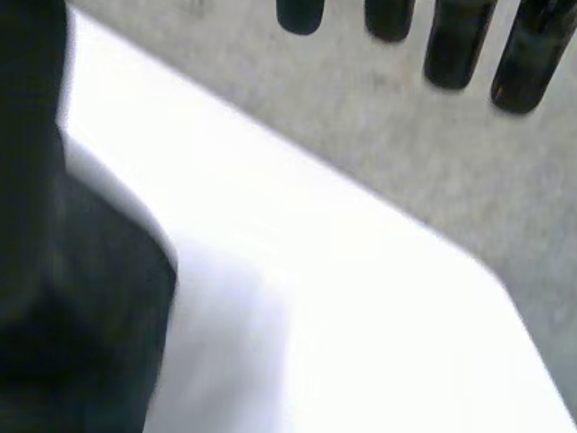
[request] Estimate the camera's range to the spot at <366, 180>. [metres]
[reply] About 0.650 metres
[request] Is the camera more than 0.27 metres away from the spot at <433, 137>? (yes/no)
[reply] Yes
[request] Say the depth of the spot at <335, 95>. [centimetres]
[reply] About 61.6 centimetres
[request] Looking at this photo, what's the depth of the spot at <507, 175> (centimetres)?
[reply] About 63.2 centimetres
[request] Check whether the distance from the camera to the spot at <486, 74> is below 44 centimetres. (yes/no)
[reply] No
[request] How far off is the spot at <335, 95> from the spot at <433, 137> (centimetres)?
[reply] About 11.6 centimetres
